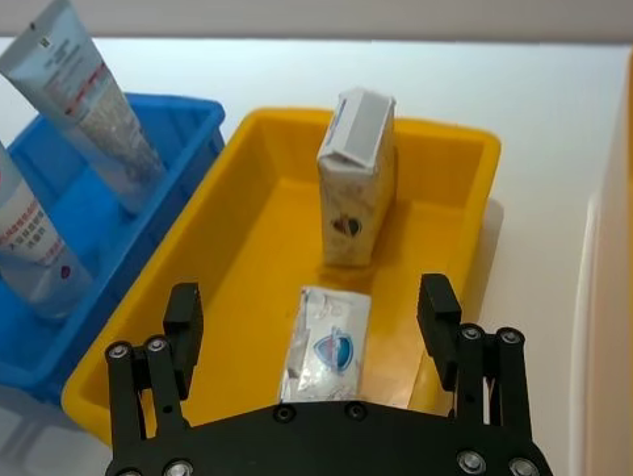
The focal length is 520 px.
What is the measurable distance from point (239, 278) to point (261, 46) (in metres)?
0.304

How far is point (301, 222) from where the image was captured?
392 millimetres

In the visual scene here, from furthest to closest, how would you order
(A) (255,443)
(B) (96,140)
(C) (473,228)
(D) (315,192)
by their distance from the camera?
(D) (315,192)
(B) (96,140)
(C) (473,228)
(A) (255,443)

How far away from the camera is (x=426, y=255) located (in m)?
0.356

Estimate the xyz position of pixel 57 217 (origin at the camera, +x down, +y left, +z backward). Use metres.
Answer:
(-0.018, 0.229, -0.443)

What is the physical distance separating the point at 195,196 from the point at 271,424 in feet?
0.770

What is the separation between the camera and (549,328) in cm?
31.7

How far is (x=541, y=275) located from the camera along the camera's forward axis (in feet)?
1.110

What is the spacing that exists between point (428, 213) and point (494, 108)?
132mm

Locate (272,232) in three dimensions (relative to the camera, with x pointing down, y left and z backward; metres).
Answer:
(-0.005, 0.034, -0.391)

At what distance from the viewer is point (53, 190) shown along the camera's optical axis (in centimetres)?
44.6

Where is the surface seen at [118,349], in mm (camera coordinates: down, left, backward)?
(33, 59, -153)

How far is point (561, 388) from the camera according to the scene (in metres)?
0.295

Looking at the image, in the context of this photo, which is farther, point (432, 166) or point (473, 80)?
point (473, 80)

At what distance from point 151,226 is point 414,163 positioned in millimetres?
181

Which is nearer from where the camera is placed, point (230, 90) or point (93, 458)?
point (93, 458)

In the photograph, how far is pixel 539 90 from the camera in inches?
17.50

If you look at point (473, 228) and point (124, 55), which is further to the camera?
point (124, 55)

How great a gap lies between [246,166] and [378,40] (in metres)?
0.252

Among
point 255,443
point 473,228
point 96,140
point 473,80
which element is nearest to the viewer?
point 255,443

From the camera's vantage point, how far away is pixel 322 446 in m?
0.115

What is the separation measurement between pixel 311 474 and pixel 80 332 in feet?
0.732

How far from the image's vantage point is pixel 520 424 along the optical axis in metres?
0.137
